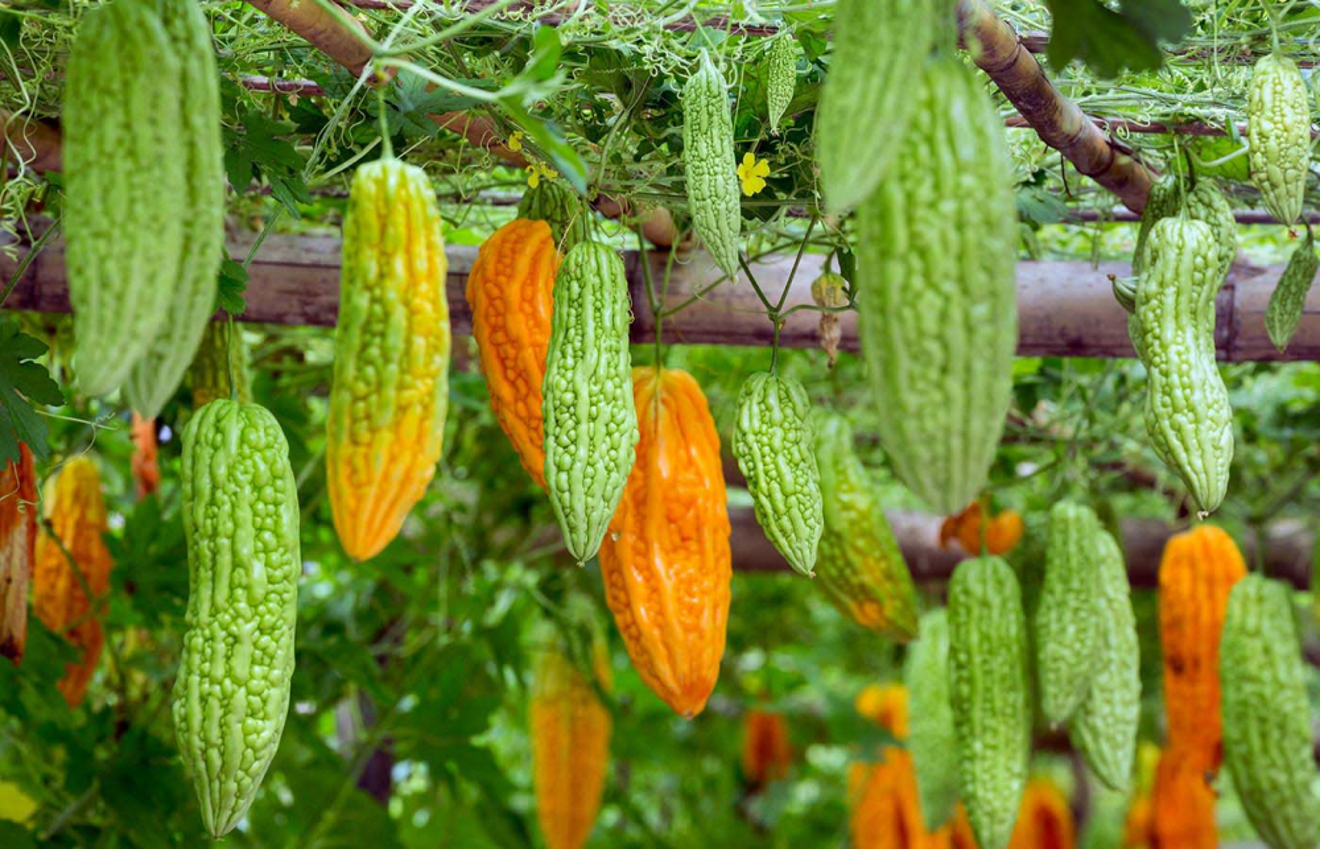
Q1. Identify whichever of the bitter melon at 940,289 and the ripe orange gourd at 672,544 lies farther from the camera.
A1. ripe orange gourd

Q2. Is the ripe orange gourd at 672,544's width under 0.035 meters?
A2. nope

Q3. Measure how far the bitter melon at 940,289 and the ripe orange gourd at 672,544 are from each other. Give it in m.
A3. 0.52

Q4. Tell me if the bitter melon at 940,289 would slide into a 0.033 meters opening without touching the sides.
A4. nope

Q5. real length of the ripe orange gourd at 672,544? Give it in m.
A5. 0.23

Q6. how long the bitter melon at 940,289 is? Give it in m.
A6. 0.20

